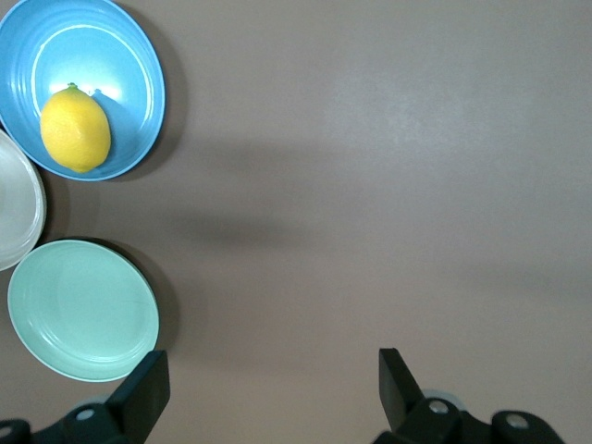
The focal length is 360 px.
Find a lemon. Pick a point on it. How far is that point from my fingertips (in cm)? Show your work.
Where the fingertips would meet: pixel (274, 353), depth ≈ 16.4 cm
Lemon: pixel (76, 129), depth ≈ 36.0 cm
Forward = object depth − fingertip depth = 36.0 − 16.4 = 19.6 cm
Right of the fingertips ≈ -21.5 cm
Down from the fingertips ≈ -15.5 cm
Total distance = √(forward² + right² + down²) = √(19.6² + (-21.5)² + (-15.5)²) = 33.0 cm
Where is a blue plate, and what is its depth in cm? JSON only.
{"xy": [55, 45], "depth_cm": 39.4}
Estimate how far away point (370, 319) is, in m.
0.447
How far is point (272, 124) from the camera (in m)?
0.403
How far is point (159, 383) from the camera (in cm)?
14.0
